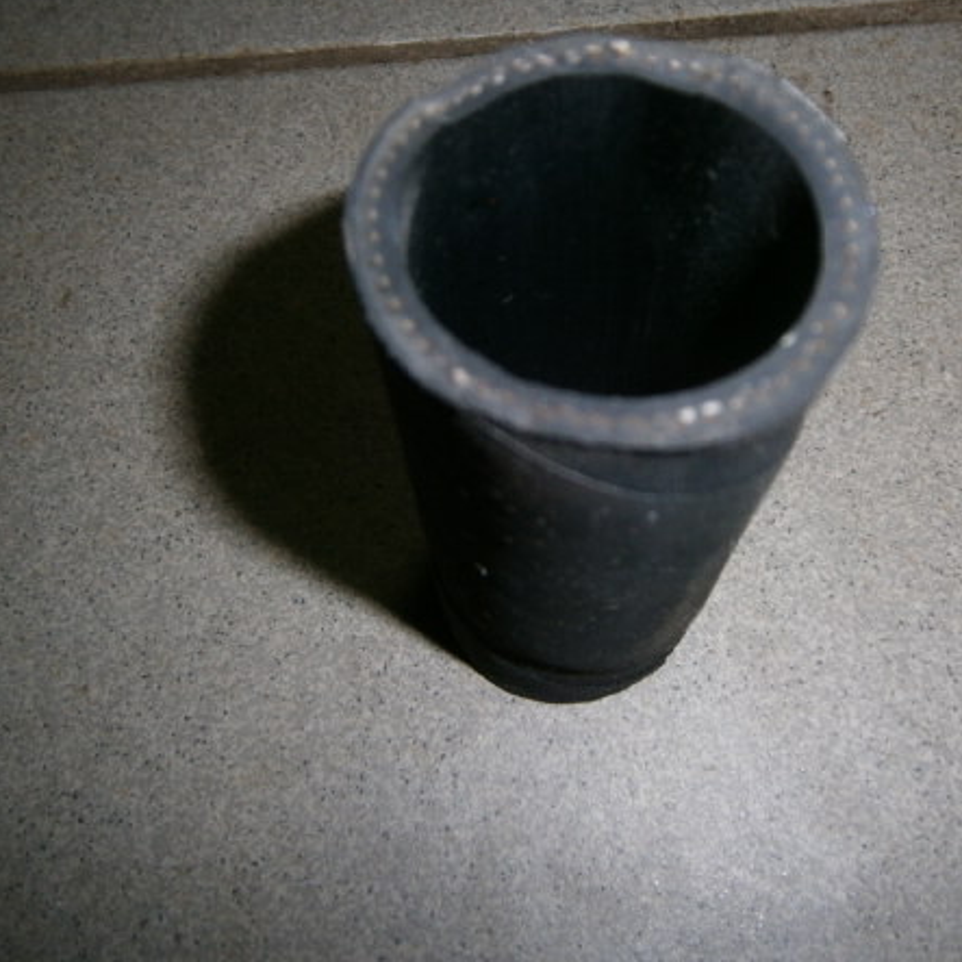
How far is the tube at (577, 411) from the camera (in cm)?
12.5
